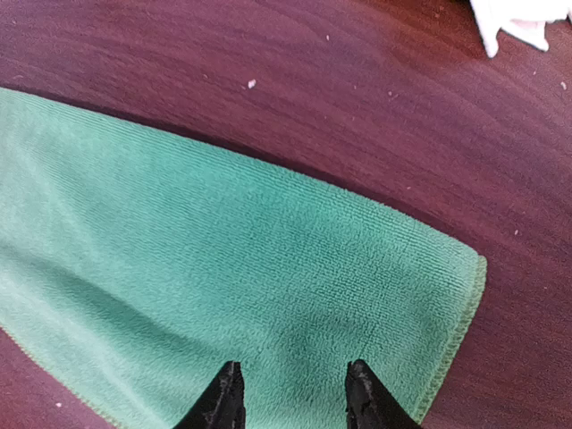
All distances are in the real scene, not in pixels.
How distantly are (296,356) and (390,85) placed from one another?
0.462 feet

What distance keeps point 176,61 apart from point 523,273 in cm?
22.5

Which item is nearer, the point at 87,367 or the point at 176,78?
the point at 87,367

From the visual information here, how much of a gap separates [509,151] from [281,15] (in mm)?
157

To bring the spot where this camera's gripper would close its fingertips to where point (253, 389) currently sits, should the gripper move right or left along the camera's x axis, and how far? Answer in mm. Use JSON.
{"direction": "left", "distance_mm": 18}

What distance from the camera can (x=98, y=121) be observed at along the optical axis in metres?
0.138

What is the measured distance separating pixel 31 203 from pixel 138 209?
3.12 inches

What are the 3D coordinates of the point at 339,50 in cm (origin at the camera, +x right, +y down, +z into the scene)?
(2.7, -9.1, 15.2)

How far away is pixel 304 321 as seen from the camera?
12.1 centimetres

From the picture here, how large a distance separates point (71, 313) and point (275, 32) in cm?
18.9

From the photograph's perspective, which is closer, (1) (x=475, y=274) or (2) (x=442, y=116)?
(1) (x=475, y=274)

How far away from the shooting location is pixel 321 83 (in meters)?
0.147

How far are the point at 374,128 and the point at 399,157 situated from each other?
0.063 feet

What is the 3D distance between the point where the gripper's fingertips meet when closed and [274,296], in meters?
0.038

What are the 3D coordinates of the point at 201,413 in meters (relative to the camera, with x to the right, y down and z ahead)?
(-0.022, 0.049, 0.060)

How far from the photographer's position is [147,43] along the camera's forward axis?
15.8 cm

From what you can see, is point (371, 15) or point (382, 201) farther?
point (371, 15)

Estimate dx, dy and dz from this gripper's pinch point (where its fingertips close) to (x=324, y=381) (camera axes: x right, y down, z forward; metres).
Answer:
(0.013, 0.017, 0.022)

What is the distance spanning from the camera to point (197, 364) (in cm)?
11.6

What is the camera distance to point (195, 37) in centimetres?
15.7

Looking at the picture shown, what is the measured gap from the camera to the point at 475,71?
0.149 metres

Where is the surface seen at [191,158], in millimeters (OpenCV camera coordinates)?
(-45, -25, 133)

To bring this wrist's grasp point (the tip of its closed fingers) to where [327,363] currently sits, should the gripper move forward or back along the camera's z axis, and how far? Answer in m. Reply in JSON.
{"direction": "forward", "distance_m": 0.024}

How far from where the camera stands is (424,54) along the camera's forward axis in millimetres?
151

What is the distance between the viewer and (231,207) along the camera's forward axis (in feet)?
0.429
